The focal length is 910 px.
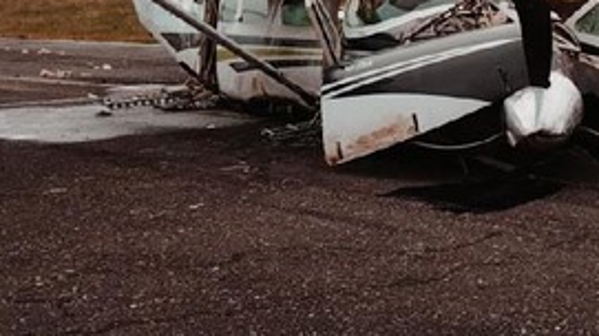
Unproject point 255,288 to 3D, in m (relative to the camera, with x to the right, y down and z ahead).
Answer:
(-0.19, 0.54, 4.22)

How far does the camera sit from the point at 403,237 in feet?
16.4

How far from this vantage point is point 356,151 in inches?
263

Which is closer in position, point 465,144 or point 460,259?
point 460,259

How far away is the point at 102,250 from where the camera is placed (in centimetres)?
500

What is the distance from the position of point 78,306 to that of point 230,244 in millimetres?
1116

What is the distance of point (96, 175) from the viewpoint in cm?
731

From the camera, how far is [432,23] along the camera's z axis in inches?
266

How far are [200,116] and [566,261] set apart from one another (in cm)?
746

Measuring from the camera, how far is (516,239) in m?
4.83

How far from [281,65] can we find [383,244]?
4.71 m

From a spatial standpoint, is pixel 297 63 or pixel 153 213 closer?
pixel 153 213

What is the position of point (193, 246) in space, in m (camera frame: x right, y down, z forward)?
(-0.56, 0.42, 5.02)

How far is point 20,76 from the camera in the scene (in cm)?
1708

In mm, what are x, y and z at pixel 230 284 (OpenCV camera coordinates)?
(-308, 531, 4310)

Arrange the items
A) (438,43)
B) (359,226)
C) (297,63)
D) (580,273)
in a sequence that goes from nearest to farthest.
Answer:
(580,273), (359,226), (438,43), (297,63)

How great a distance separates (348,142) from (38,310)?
313cm

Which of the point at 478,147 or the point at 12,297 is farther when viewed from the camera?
the point at 478,147

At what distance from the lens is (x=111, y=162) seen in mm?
7925

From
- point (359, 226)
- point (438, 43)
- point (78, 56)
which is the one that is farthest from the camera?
point (78, 56)

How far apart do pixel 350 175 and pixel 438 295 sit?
9.67 ft

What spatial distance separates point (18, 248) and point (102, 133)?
4709mm

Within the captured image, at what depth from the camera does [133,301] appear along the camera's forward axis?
4.11m
